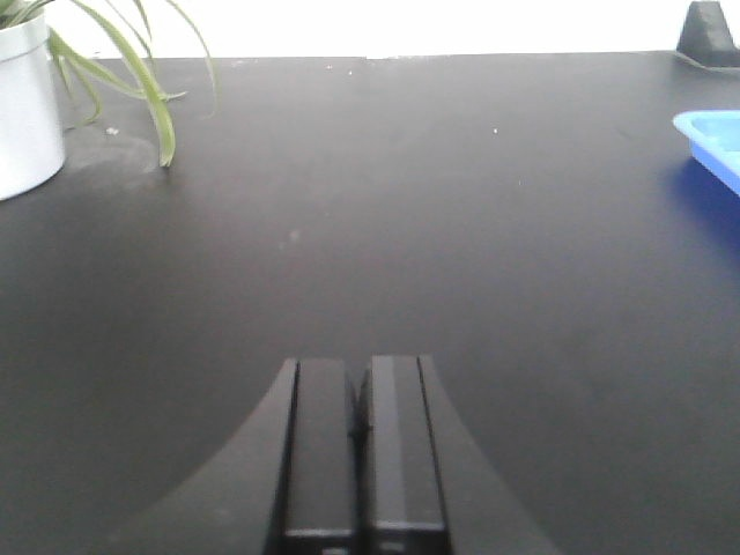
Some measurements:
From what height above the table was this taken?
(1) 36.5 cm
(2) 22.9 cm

2

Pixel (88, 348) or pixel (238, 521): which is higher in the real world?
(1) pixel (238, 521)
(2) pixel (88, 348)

1

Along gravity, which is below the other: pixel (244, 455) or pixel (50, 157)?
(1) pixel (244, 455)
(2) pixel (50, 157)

2

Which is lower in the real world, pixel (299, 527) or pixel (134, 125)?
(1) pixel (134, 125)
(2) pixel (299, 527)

1

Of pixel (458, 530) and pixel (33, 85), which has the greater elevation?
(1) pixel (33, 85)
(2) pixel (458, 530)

2

